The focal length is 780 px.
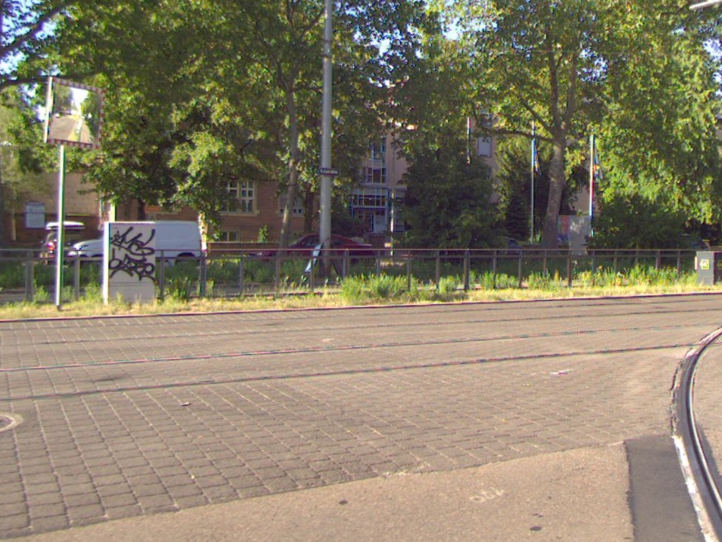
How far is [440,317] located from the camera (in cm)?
1107

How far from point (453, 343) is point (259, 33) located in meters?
18.3

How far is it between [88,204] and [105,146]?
30.0 m

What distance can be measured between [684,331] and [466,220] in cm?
1657

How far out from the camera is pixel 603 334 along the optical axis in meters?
9.61

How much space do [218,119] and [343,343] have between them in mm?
34126

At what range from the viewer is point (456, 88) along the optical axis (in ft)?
99.4

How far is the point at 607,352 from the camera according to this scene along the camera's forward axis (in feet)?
27.0

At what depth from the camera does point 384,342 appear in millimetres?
8738

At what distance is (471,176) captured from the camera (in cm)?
2755

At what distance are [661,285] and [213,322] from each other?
1086cm

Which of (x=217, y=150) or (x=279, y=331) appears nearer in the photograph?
(x=279, y=331)

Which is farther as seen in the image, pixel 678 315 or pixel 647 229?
pixel 647 229

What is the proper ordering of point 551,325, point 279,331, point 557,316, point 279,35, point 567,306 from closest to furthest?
point 279,331, point 551,325, point 557,316, point 567,306, point 279,35

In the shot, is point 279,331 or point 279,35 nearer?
point 279,331

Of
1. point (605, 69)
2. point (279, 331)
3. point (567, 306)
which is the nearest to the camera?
point (279, 331)

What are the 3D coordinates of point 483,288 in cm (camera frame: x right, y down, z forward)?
(239, 32, 1518)

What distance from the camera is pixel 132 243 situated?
13.5m

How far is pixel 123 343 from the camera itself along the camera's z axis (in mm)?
8643

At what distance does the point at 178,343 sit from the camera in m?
8.80

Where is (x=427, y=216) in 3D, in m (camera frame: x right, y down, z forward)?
(2.32, -1.81, 27.07)

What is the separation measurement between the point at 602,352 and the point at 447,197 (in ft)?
62.7

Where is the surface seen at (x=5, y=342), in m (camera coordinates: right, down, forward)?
(-3.77, 0.71, 8.67)
